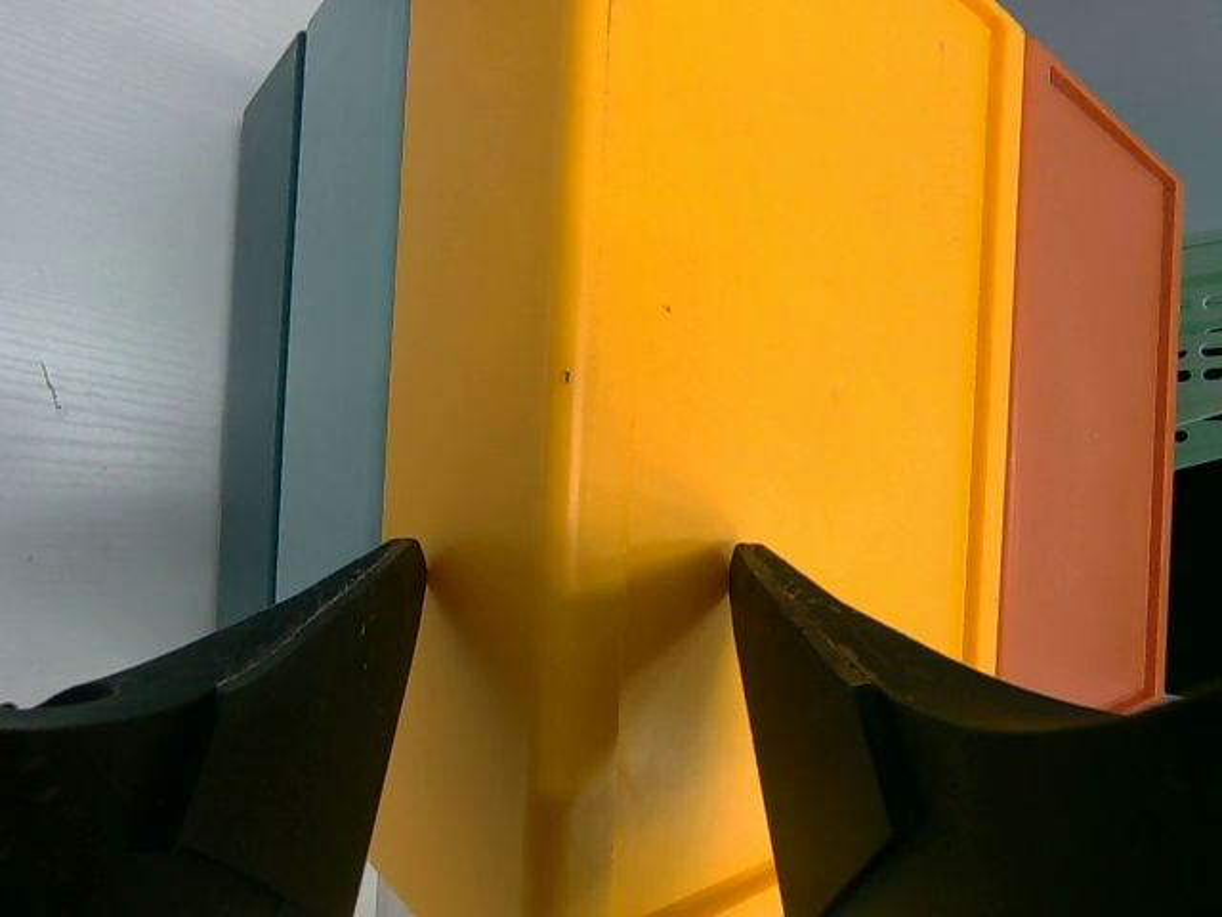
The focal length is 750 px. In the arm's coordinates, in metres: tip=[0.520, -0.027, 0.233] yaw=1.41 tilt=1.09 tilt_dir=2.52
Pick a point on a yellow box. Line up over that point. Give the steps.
Yellow box: at (707, 234)
Where the gripper would land: (577, 556)
Gap right in the image: about 0.012 m
Gap up in the image: about 0.062 m
Image right, in the arm's axes = (cos(yaw), sin(yaw)) = (cos(1.41), sin(1.41)) = (0.160, 0.987)
Image up, in the arm's axes = (-sin(yaw), cos(yaw)) = (-0.987, 0.160)
Move = gap right * image right + gap up * image up = 0.012 * (0.160, 0.987) + 0.062 * (-0.987, 0.160) = (-0.059, 0.022) m
Goal = tip + move = (0.520, -0.027) + (-0.059, 0.022) = (0.461, -0.005) m
Length of the move = sqrt((-0.059)^2 + 0.022^2) = 0.063 m
Lined up before moving (within 0.02 m)? 0.063 >= 0.02, so no
